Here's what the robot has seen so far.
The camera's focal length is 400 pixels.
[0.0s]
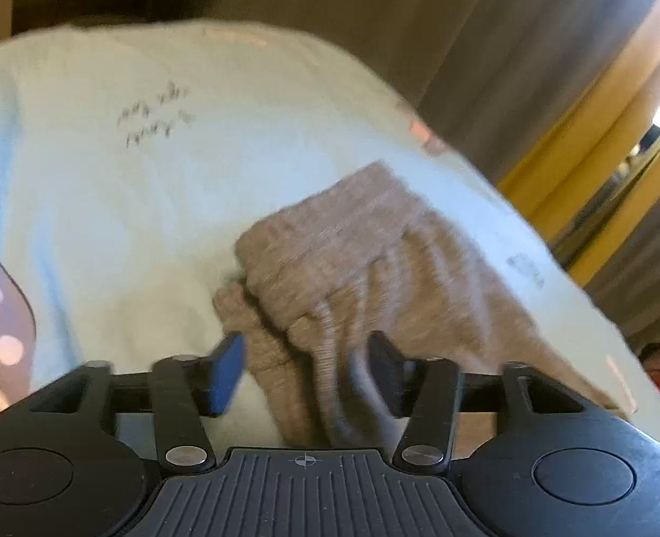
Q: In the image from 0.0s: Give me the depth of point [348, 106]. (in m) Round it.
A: 0.42 meters
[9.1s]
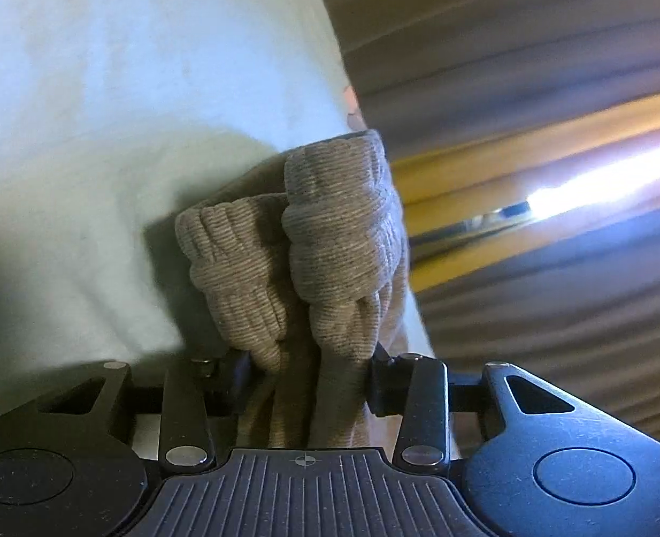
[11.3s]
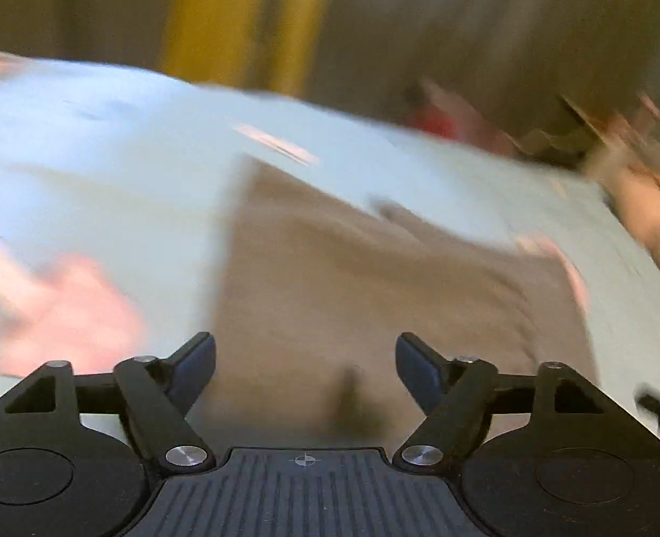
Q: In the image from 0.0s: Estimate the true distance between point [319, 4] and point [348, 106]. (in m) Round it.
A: 0.82 meters
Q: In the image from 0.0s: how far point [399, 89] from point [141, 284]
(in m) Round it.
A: 1.02 meters
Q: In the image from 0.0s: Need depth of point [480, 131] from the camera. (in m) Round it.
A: 1.00 meters
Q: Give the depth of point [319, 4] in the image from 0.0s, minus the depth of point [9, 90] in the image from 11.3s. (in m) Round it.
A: 0.68 meters
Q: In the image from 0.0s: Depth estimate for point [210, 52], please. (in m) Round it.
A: 0.35 meters
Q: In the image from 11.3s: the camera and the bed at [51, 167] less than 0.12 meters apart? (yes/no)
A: no
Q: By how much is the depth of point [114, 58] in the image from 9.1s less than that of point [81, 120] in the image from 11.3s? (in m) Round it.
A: 0.20 meters
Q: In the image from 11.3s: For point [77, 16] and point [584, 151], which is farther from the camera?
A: point [584, 151]
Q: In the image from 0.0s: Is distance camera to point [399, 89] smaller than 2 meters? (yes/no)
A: yes
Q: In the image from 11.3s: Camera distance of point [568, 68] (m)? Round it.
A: 1.22 meters
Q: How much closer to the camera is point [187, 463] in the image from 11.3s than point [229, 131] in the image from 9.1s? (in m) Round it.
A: 0.13 meters
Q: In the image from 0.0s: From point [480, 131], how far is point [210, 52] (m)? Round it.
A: 0.85 meters
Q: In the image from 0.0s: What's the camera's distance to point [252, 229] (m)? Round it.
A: 0.19 meters
